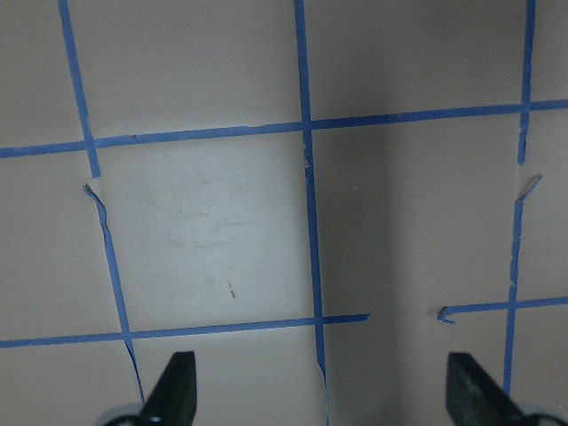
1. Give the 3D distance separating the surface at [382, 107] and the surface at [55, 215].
15.4 inches
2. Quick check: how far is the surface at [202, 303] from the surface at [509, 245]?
14.9 inches
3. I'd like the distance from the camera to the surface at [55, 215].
18.7 inches
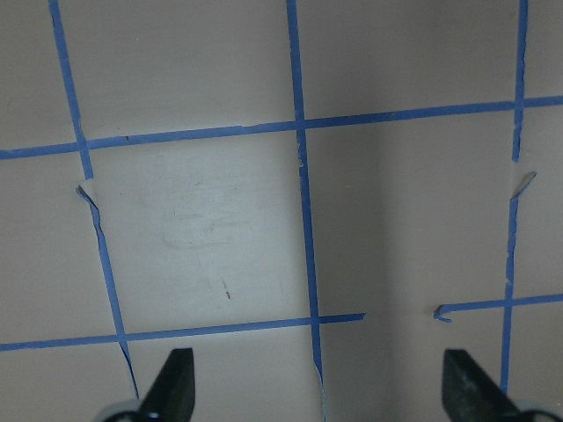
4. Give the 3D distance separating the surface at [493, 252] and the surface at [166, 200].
15.4 inches
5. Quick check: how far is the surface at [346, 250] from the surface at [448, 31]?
10.3 inches
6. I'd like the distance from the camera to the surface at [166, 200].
18.4 inches
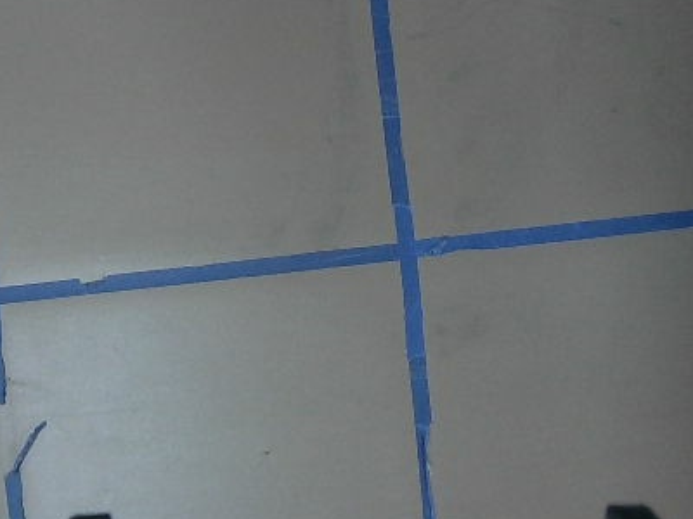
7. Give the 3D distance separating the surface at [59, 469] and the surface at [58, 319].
3.6 inches
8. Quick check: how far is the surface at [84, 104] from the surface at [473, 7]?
9.0 inches
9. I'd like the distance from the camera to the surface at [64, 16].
17.7 inches
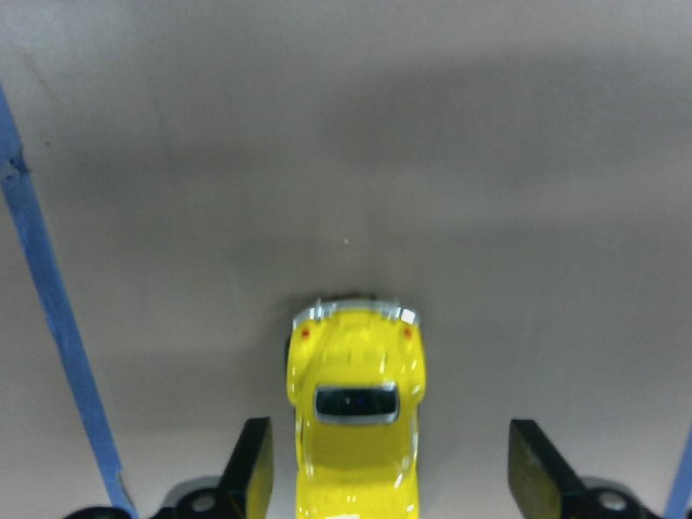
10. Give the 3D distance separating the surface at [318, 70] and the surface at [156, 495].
7.5 inches
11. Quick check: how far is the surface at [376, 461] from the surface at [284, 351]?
2.0 inches
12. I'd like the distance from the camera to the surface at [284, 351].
7.4 inches
